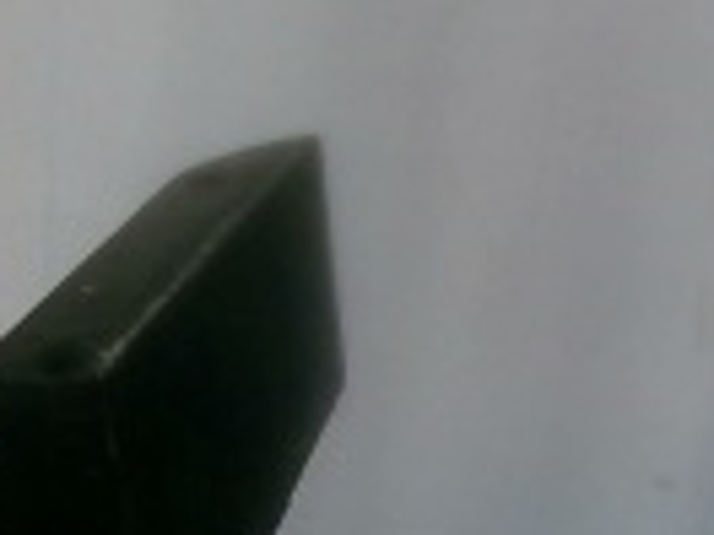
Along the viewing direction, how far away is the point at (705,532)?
It's roughly 293 millimeters from the lens.
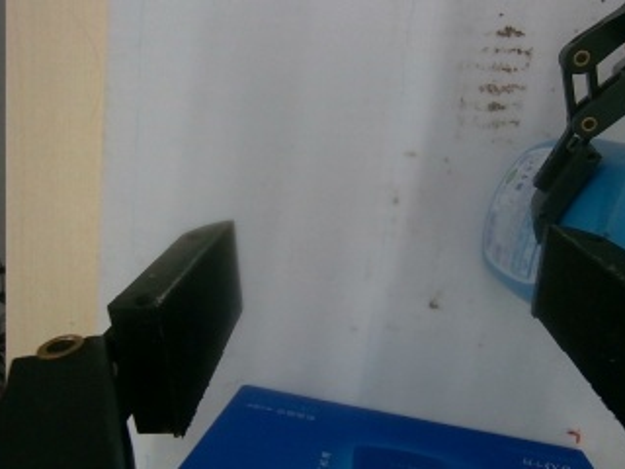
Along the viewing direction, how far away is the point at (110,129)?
It's roughly 310 millimeters from the lens.
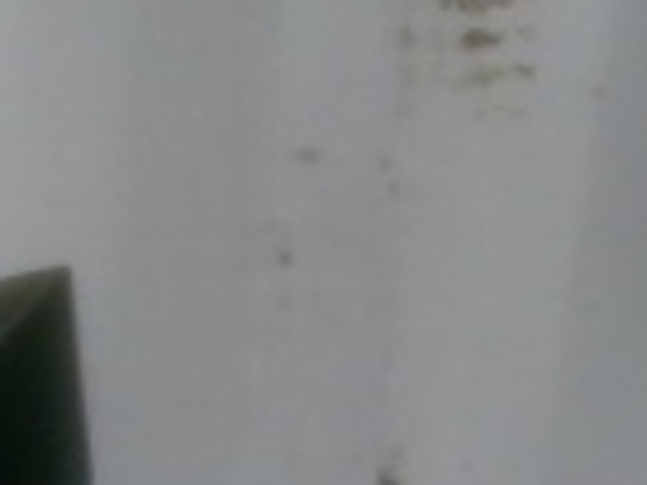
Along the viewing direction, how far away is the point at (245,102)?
It's roughly 315 millimeters from the lens.
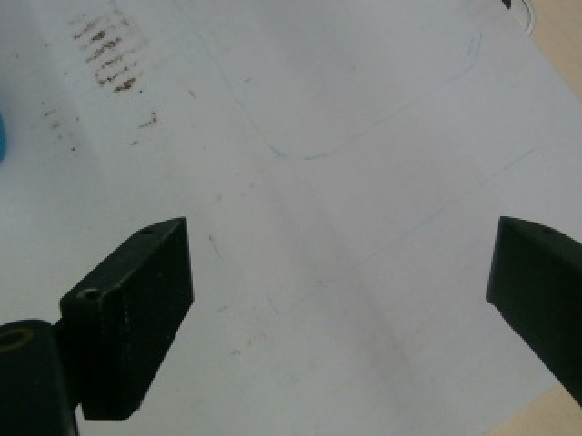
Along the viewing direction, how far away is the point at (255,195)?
It's roughly 260 millimeters from the lens.
